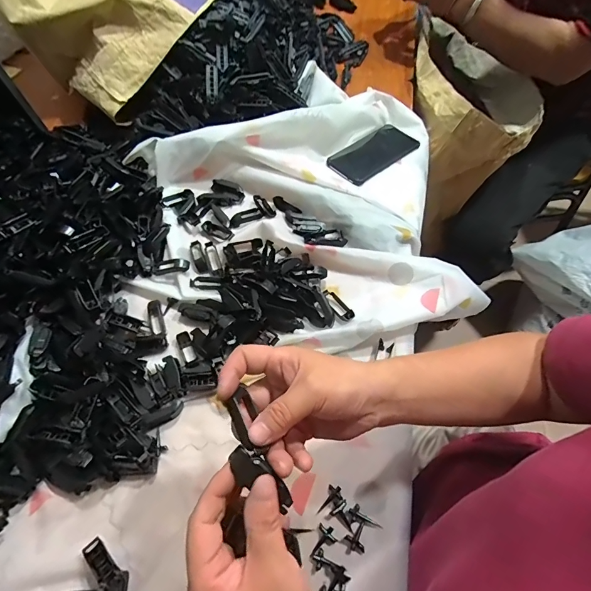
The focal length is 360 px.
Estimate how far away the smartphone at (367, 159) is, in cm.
61.8
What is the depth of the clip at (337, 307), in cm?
47.3
